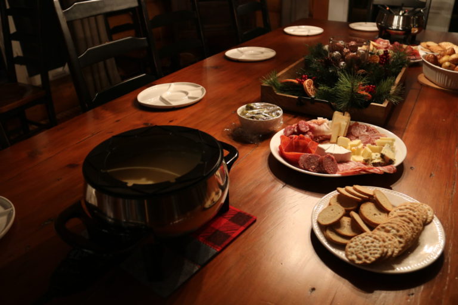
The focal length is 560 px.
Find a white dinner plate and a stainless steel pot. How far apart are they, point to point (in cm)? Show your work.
White dinner plate: at (388, 134), depth ≈ 117.9 cm
Stainless steel pot: at (149, 188), depth ≈ 79.4 cm
Offset across the image ≈ 45.8 cm
Depth offset = 117.9 - 79.4 = 38.5 cm
Total distance = sqrt(offset across the image^2 + depth offset^2) = sqrt(45.8^2 + 38.5^2) = 59.8 cm
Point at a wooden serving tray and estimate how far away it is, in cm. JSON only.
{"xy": [325, 106], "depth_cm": 128.4}
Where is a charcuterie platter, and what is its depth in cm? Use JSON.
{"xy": [339, 152], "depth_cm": 106.6}
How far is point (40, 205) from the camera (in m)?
1.007
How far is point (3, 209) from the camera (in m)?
0.985
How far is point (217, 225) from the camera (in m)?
0.953
